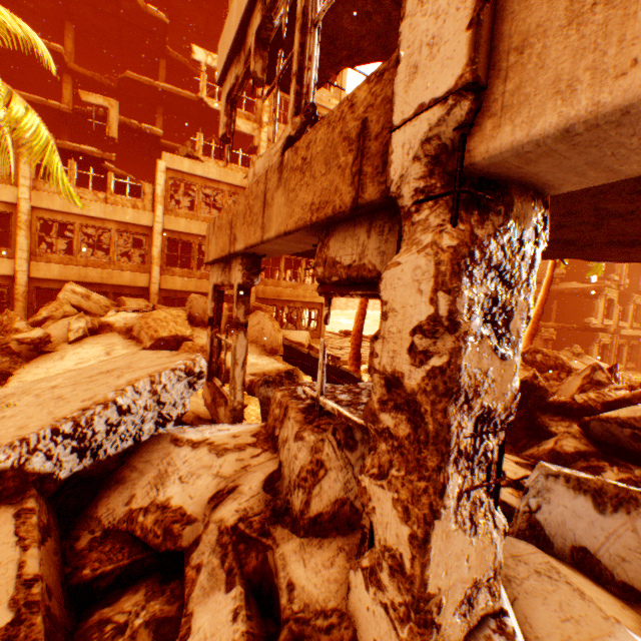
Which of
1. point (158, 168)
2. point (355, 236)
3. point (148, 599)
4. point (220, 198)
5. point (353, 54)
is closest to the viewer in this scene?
point (355, 236)

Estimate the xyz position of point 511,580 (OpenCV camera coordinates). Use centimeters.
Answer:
(117, 160, 197)

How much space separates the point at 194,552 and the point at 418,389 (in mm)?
1926

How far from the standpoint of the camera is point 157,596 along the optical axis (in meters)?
2.07

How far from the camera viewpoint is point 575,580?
77.5 inches

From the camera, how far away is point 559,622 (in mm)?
1718

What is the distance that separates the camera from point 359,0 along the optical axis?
4020 millimetres

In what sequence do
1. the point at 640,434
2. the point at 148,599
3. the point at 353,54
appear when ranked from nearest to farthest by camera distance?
the point at 148,599 < the point at 640,434 < the point at 353,54

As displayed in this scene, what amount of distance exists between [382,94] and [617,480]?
16.1 ft

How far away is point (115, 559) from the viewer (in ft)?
7.32

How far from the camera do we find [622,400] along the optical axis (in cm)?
484

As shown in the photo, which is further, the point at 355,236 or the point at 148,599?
the point at 148,599

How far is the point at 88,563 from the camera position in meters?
2.22

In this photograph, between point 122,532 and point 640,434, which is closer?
point 122,532

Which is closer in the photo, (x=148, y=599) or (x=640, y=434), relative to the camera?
(x=148, y=599)

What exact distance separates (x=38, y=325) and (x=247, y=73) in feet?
41.9

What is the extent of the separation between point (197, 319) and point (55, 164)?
24.2 feet

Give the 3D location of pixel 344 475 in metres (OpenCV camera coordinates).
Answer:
(0.15, 0.97, 2.00)

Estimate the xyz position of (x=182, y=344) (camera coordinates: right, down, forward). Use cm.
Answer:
(-460, 79, 1071)

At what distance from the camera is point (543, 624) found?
171 centimetres

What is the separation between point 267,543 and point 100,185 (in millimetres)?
24120

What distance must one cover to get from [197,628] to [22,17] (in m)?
31.2

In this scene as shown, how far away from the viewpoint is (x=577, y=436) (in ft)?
14.2
